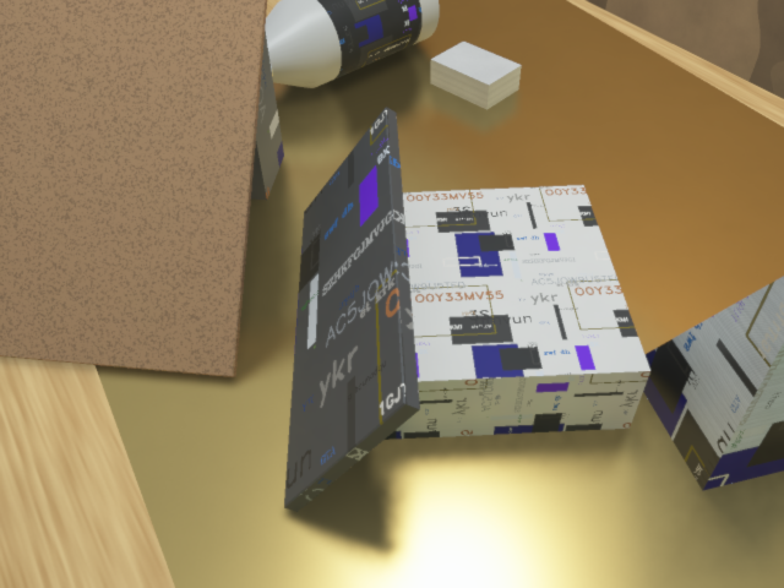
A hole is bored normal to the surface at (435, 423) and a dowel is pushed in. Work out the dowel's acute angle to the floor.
0°
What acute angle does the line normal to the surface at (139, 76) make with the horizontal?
48°
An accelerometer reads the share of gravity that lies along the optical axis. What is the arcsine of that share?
46°
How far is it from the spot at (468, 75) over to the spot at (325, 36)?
8.8 cm
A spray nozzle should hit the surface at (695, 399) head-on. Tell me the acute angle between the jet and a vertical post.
90°
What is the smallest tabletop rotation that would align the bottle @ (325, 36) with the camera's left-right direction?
40°
